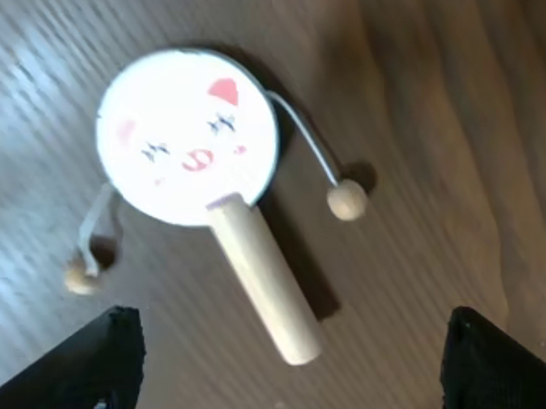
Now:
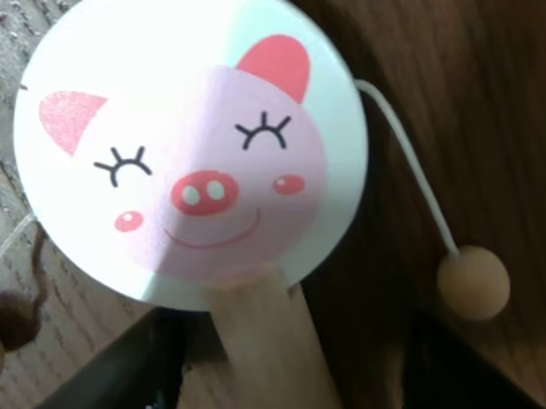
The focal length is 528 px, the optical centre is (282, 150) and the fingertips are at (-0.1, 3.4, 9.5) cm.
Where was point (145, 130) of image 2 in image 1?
[164, 131]
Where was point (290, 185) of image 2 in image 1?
[240, 150]
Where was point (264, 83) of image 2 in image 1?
[220, 100]
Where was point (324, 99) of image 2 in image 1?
[250, 104]
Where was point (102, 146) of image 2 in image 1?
[143, 142]
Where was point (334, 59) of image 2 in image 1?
[252, 84]
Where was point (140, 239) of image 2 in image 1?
[168, 189]
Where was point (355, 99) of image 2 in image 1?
[266, 102]
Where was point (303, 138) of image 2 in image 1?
[242, 125]
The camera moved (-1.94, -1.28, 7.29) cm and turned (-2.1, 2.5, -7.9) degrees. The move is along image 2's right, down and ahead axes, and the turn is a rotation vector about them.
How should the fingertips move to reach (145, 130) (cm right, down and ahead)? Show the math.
In image 1: (164, 131)
Lens distortion: small
With the camera's turn undone = (164, 131) rotated by (2.1, -2.5, 7.9) degrees = (144, 93)
Shift in y = 93 - 130 = -37 px
Pixels from centre = 93 - 150 = -57 px
Depth = (focal length · move down - pixels from centre · move ahead) / shift = (528 · (-1.28) - (-57) · 7.29) / (-37) = (-675.84 - (-415.53)) / (-37) = -260.31 / (-37) = 7.0 cm
Right of the camera = (x - centre x) · depth / focal length = (145 - 282) · 7.0 / 528 = -1.8 cm
Down from the camera = (y - centre y) · depth / focal length = (130 - 150) · 7.0 / 528 = -0.3 cm
From the fingertips = (right, down, depth) - fingertips = (-1.8, -0.3, 7.0) - (-0.1, 3.4, 9.5) = (-1.7, -3.7, -2.5) cm
If I closed now, would that point be between the fingertips? no
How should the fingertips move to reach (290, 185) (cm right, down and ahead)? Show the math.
In image 1: (240, 150)
Lens distortion: small
With the camera's turn undone = (240, 150) rotated by (2.1, -2.5, 7.9) degrees = (218, 123)
Shift in x = 218 - 290 = -72 px
Pixels from centre = 218 - 282 = -64 px
Depth = (focal length · move right - pixels from centre · move ahead) / shift = (528 · (-1.94) - (-64) · 7.29) / (-72) = (-1024.32 - (-466.56)) / (-72) = -557.76 / (-72) = 7.7 cm
Right of the camera = (x - centre x) · depth / focal length = (290 - 282) · 7.7 / 528 = 0.1 cm
Down from the camera = (y - centre y) · depth / focal length = (185 - 150) · 7.7 / 528 = 0.5 cm
From the fingertips = (right, down, depth) - fingertips = (0.1, 0.5, 7.7) - (-0.1, 3.4, 9.5) = (0.2, -2.9, -1.8) cm
If I closed now, would that point be between the fingertips? no
